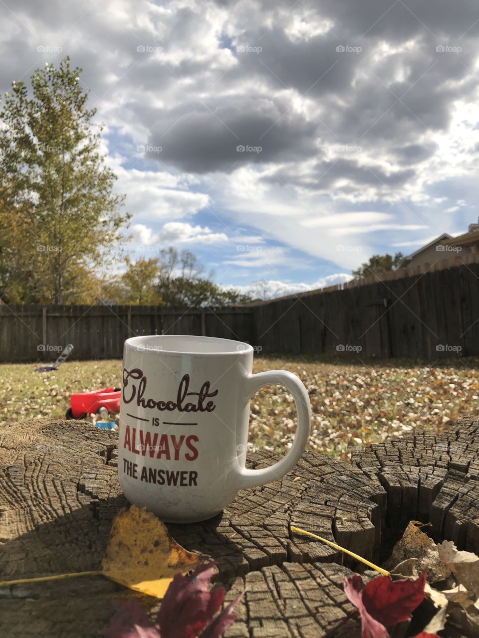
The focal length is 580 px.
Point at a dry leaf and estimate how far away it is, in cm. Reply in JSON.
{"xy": [143, 553], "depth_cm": 31.7}
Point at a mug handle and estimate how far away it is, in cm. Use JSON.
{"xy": [300, 431], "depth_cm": 36.9}
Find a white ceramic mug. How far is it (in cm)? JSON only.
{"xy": [195, 423], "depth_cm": 36.0}
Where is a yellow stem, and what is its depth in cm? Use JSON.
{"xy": [341, 549], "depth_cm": 33.7}
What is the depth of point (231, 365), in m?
0.370
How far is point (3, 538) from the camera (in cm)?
34.9
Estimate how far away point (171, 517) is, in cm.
36.9
